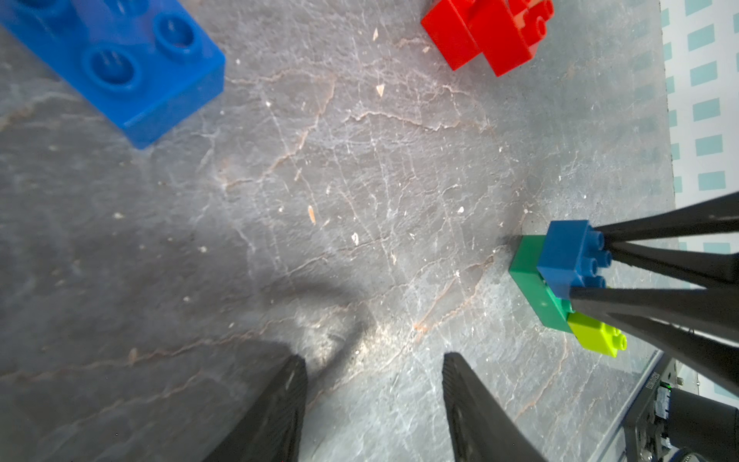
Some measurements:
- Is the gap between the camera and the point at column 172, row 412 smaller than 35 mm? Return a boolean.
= False
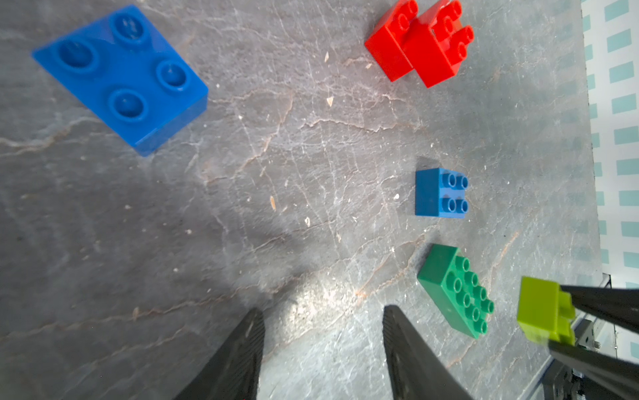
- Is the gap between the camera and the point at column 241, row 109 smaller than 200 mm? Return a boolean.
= True
